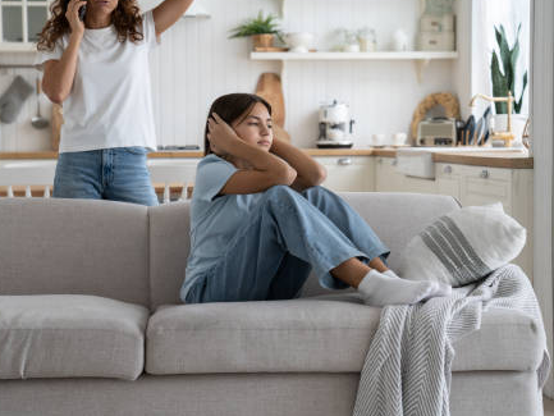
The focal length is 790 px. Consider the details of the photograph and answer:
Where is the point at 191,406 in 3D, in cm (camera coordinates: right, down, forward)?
(-20, 47, 186)

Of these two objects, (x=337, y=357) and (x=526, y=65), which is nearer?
(x=337, y=357)

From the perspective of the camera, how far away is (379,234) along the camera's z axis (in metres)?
2.46

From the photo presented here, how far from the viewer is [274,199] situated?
2.04 metres

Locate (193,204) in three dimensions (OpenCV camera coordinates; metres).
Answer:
(-0.24, -0.01, 2.24)

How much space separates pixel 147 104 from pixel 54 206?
1.42 feet

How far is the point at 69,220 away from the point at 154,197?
291 millimetres

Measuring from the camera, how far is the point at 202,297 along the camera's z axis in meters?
2.11

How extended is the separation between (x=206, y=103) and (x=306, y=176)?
125 inches

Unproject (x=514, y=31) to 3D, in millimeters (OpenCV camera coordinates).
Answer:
(1398, -1039, 4676)

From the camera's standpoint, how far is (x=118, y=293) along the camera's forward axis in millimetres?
2353

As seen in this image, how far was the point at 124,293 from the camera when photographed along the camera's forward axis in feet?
7.72

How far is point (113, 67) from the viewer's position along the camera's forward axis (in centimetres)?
239

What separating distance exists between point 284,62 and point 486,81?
1.35 metres

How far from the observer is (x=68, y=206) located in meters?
2.38

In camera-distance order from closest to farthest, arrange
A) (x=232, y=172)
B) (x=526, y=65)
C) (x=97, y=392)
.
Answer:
(x=97, y=392)
(x=232, y=172)
(x=526, y=65)

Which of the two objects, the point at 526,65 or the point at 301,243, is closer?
the point at 301,243

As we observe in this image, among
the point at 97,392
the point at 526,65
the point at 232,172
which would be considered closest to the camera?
the point at 97,392

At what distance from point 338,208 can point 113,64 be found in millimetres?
828

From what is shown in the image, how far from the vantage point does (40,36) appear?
252cm

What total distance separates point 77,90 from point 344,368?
1.18 m

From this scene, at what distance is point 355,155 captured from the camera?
16.4 feet
